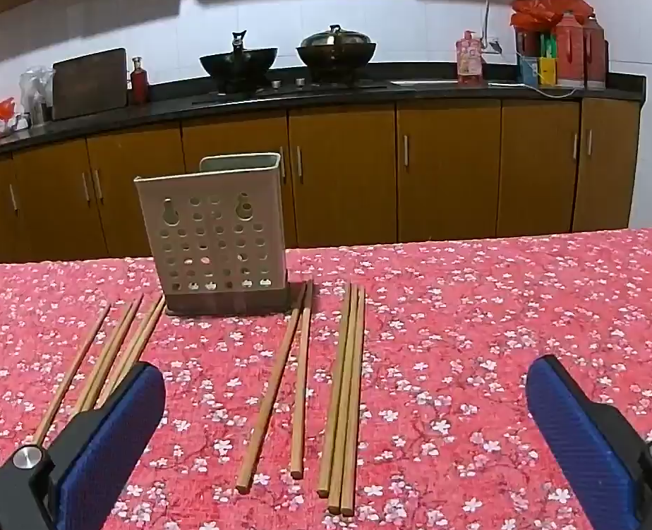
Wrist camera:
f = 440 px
1. What distance separates the surface at column 522, row 13 from the camera? Measure in m. Digits only.
1.75
2. What's the 3D distance the surface at column 543, row 134 to the surface at column 436, row 134? Measure in m. Digits only.
0.47
3. Report the depth value at the surface at column 543, row 134. Measure in m. Digits only.
1.54
4. I want to know how far the surface at column 371, row 10 is from the camera. Measure in m. Digits only.
1.81
5. Distance of the surface at column 490, row 329 from camera < 0.6 m? True or false?
true
6. depth of the surface at column 432, row 132
Measure in m. Digits only.
1.51
7. How far away does the surface at column 106, row 219 sit from the point where this was shot? Measure in m. Digits only.
1.54
